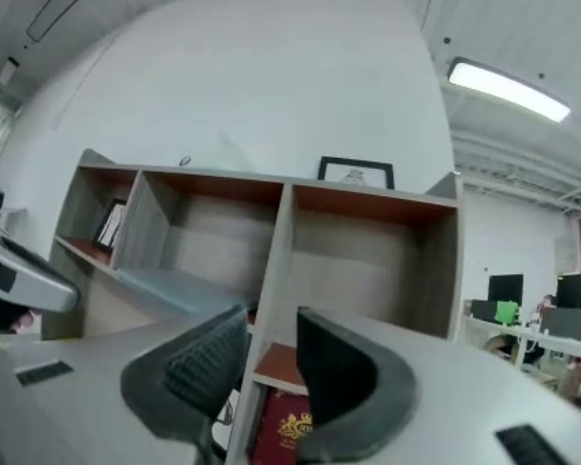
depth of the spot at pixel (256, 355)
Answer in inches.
I'd say 10.2in.
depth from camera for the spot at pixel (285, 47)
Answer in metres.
0.524m from the camera.
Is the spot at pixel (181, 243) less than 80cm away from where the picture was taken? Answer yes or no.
Yes
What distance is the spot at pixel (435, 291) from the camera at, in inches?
Close to 11.3in.
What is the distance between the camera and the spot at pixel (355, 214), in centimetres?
Close to 38.0cm.
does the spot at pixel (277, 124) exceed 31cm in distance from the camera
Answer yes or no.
Yes
